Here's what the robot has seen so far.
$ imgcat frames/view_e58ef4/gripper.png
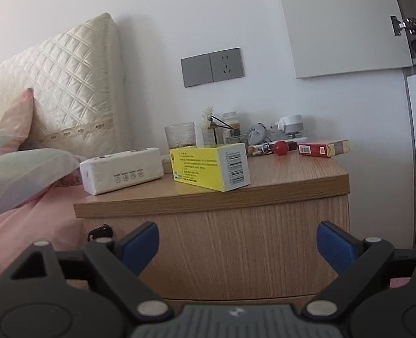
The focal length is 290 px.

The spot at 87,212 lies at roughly 414 millimetres from the camera.
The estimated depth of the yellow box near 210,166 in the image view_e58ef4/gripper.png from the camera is 351 millimetres.
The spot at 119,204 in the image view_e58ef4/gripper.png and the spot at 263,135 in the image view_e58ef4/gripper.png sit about 416 millimetres from each other.
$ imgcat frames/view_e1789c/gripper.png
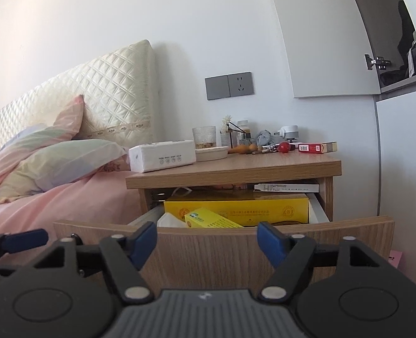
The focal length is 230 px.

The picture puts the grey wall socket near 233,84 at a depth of 806 millimetres.
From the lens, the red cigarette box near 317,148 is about 469 millimetres away.
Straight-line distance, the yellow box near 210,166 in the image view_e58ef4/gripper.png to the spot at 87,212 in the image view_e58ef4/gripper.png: 210 millimetres.
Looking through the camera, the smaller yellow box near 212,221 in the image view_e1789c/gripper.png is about 342 millimetres away.
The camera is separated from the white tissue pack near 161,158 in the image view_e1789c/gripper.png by 497 millimetres.
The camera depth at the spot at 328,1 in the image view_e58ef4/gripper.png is 646 millimetres.
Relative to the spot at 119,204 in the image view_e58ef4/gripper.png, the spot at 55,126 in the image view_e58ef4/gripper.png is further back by 366 millimetres.
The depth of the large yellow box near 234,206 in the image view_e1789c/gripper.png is 417 millimetres.
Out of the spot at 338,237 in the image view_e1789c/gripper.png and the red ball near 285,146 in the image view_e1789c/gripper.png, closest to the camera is the spot at 338,237 in the image view_e1789c/gripper.png.
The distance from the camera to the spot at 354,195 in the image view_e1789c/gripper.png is 753 millimetres.
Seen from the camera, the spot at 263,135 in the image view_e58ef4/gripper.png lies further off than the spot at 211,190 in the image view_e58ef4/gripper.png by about 330 millimetres.
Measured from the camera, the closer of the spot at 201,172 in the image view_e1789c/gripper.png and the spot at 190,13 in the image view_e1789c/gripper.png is the spot at 201,172 in the image view_e1789c/gripper.png.
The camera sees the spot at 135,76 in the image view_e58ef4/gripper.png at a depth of 832 millimetres.
